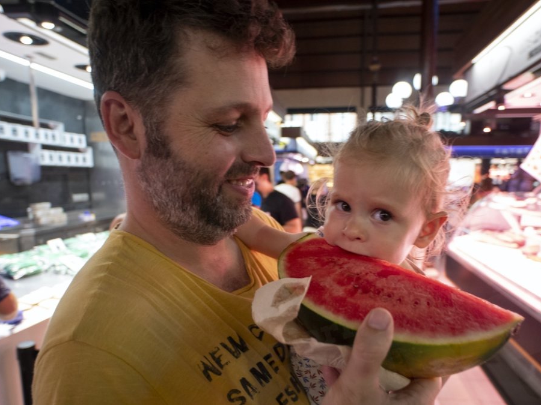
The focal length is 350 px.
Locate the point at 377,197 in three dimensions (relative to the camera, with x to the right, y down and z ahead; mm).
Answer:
(342, -15, 1099)

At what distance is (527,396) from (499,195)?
2.78m

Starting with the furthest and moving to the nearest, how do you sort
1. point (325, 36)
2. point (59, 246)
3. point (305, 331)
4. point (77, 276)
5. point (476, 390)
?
1. point (325, 36)
2. point (59, 246)
3. point (476, 390)
4. point (77, 276)
5. point (305, 331)

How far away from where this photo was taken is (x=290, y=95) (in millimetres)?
11115

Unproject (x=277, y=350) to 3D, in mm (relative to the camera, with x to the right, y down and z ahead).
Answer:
(21, 428, 1005)

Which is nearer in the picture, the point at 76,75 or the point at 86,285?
the point at 86,285

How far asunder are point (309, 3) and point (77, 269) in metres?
5.25

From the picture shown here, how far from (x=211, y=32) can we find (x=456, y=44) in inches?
347

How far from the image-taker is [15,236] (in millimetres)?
4911

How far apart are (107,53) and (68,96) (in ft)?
23.6

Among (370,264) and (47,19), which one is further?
(47,19)

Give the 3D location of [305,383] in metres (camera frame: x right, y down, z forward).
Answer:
(0.10, 0.53, 1.01)

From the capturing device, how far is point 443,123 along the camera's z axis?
1366cm

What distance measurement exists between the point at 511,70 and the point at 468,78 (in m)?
2.63

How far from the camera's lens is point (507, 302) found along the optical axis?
2.31 metres

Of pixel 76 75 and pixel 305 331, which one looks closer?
pixel 305 331

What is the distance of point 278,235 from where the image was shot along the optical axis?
1341 mm

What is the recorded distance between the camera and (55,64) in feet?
16.0

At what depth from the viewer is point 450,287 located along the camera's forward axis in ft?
3.07

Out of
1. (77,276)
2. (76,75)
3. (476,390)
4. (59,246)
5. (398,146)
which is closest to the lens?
(77,276)

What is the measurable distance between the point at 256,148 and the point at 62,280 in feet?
9.88

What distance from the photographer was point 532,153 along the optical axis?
305 cm

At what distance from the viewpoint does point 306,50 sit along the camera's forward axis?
8.59 meters
